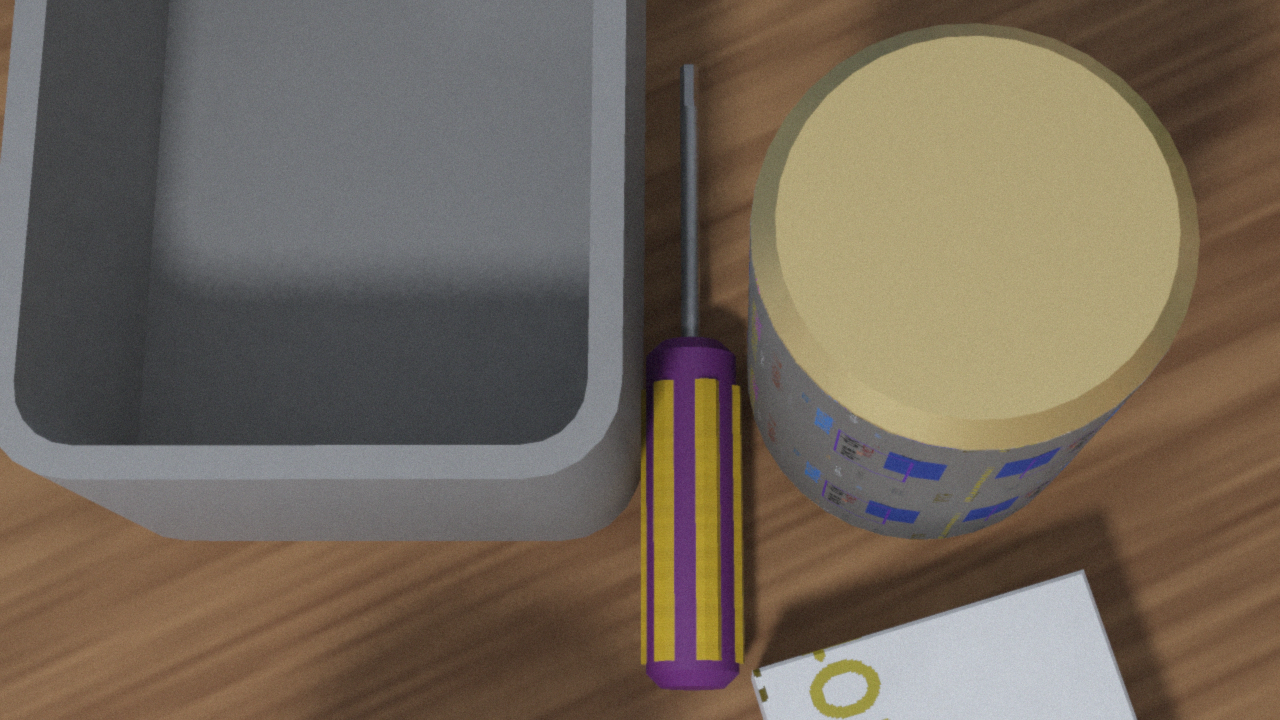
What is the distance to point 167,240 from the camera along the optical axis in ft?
1.42

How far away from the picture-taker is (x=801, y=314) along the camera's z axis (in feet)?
1.02

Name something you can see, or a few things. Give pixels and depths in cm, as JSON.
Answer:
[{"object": "can", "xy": [959, 274], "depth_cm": 31.2}]

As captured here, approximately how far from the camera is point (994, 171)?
1.035 ft

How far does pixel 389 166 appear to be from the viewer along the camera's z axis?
0.43 metres

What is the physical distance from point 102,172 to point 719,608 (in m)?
0.16

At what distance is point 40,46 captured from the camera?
365 millimetres

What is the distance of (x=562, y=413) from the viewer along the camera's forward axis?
419 mm

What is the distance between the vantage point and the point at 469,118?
0.44 meters

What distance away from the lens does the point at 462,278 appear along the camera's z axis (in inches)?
16.83

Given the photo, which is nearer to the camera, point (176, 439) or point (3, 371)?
point (3, 371)

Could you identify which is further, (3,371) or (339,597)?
(339,597)

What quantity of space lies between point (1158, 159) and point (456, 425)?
0.559ft

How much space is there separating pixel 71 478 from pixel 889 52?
0.16 meters

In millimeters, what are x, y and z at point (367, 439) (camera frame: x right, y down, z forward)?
(-60, 17, 420)

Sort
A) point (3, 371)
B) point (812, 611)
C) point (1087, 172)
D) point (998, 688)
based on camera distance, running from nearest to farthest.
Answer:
point (1087, 172)
point (3, 371)
point (998, 688)
point (812, 611)

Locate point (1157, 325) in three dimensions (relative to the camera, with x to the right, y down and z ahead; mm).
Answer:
(84, -6, 308)

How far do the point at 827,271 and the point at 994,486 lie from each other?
0.06 meters
